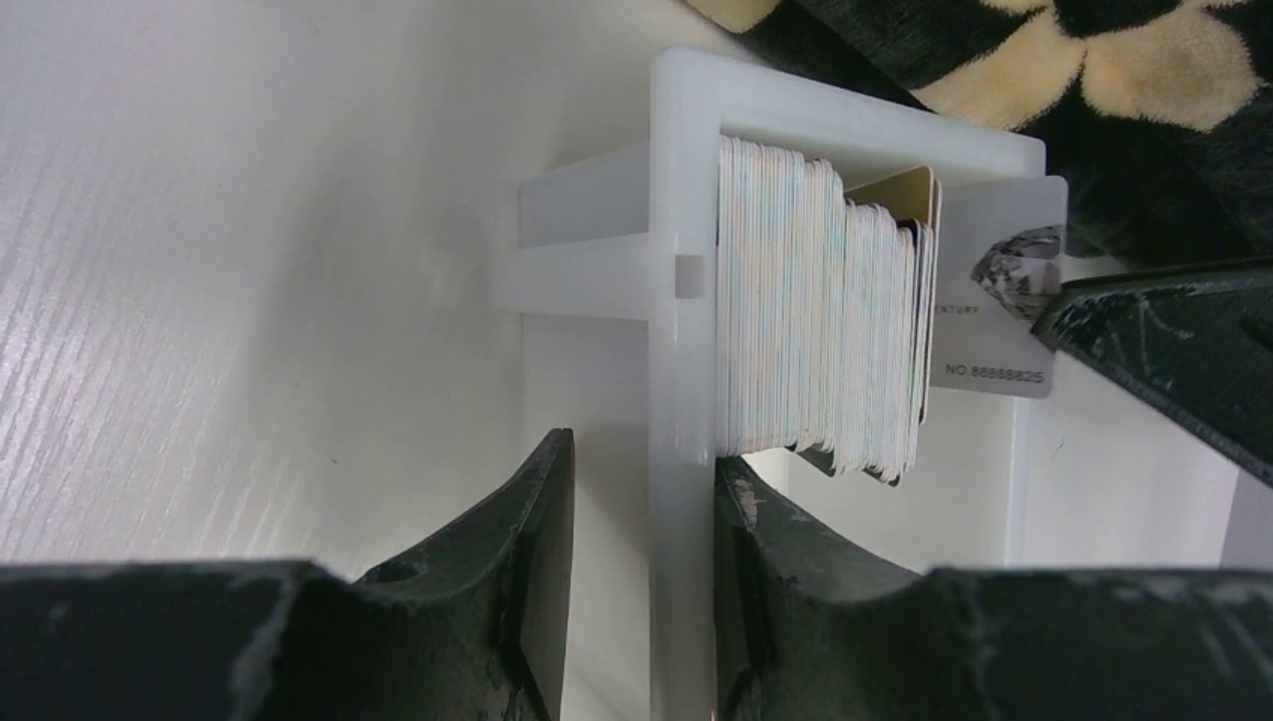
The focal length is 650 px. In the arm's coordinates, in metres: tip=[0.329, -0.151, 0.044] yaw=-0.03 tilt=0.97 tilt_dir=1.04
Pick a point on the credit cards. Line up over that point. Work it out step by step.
Credit cards: pixel (811, 331)
Going straight down, the gripper lands at: (561, 422)
Offset right in the image: about 0.009 m
Offset up in the image: about 0.026 m
Image right, in the arm's axes = (cos(yaw), sin(yaw)) = (cos(-0.03), sin(-0.03)) = (1.000, -0.030)
Image up, in the arm's axes = (-sin(yaw), cos(yaw)) = (0.030, 1.000)
Move = offset right * image right + offset up * image up = 0.009 * (1.000, -0.030) + 0.026 * (0.030, 1.000) = (0.010, 0.026) m
Goal = tip + move = (0.329, -0.151) + (0.010, 0.026) = (0.339, -0.125) m
Length of the move = sqrt(0.010^2 + 0.026^2) = 0.028 m
Lined up already (within 0.02 m)? 0.028 >= 0.02, so no
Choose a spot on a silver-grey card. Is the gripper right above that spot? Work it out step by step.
Silver-grey card: pixel (997, 323)
Going straight down, the gripper lands at: (561, 422)
Offset right in the image: about 0.084 m
Offset up in the image: about 0.027 m
Image right, in the arm's axes = (cos(yaw), sin(yaw)) = (cos(-0.03), sin(-0.03)) = (1.000, -0.030)
Image up, in the arm's axes = (-sin(yaw), cos(yaw)) = (0.030, 1.000)
Move = offset right * image right + offset up * image up = 0.084 * (1.000, -0.030) + 0.027 * (0.030, 1.000) = (0.085, 0.024) m
Goal = tip + move = (0.329, -0.151) + (0.085, 0.024) = (0.414, -0.127) m
Length of the move = sqrt(0.085^2 + 0.024^2) = 0.088 m
Lined up (within 0.02 m)? 0.088 >= 0.02, so no
